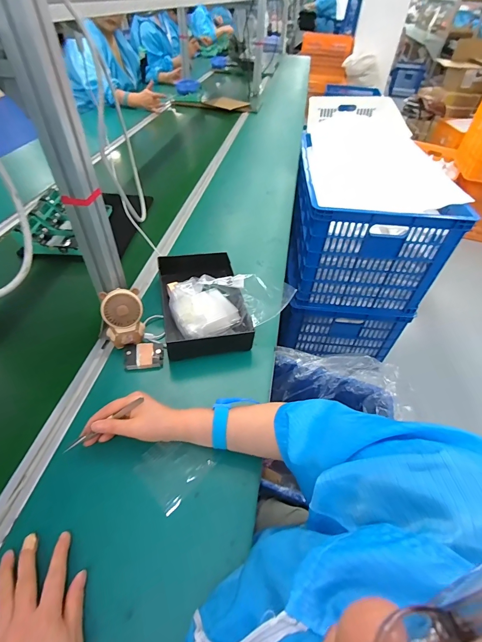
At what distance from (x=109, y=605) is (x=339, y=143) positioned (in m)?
1.873

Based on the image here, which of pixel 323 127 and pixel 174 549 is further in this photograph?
pixel 323 127

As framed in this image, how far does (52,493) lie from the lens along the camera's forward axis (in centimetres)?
42.8

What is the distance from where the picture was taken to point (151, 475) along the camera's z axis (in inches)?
17.91

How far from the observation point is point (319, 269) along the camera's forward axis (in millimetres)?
1063

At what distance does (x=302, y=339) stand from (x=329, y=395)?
1.796 ft

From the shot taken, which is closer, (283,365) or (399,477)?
(399,477)

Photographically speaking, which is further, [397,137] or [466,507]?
[397,137]

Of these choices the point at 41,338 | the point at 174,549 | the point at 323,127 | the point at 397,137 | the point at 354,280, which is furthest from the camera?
the point at 323,127

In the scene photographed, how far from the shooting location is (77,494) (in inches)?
17.02

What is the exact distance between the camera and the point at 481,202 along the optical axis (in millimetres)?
2250

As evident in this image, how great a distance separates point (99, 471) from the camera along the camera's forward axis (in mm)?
456

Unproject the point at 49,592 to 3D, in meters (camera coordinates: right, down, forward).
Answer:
(-0.207, 0.295, 0.345)

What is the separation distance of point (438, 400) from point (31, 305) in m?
1.909

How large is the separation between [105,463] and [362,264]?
917 millimetres

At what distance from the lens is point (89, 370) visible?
0.561m

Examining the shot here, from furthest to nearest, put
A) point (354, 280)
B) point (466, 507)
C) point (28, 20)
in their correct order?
1. point (354, 280)
2. point (28, 20)
3. point (466, 507)

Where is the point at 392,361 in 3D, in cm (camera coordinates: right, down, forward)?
(87.3, 23.2, 183.5)

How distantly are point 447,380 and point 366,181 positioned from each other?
1.141 meters

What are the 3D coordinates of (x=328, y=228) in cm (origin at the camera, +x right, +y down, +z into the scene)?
(26.2, -27.7, 95.2)

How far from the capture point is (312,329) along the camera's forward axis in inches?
49.30

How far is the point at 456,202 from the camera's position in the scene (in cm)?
97.1

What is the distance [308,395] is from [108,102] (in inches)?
71.25
